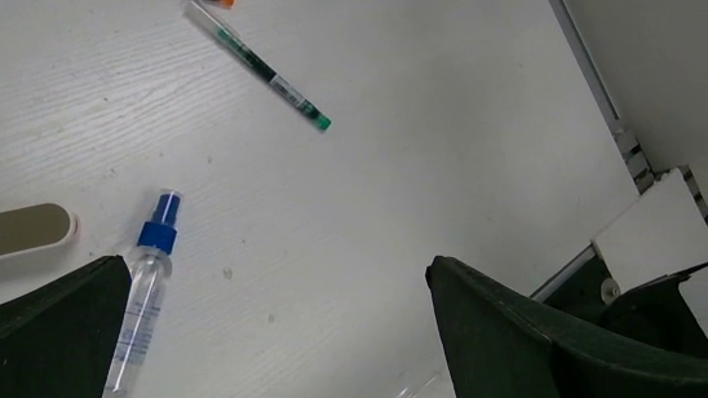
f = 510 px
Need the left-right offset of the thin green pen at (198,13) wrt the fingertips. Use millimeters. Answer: left: 68 mm
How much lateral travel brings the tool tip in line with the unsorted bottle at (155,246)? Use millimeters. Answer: left: 84 mm
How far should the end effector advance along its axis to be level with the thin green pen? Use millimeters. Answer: 272 mm
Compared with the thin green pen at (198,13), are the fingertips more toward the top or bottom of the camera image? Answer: bottom
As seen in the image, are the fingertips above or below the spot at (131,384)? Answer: above
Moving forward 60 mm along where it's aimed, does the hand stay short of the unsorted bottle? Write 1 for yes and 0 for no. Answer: 1
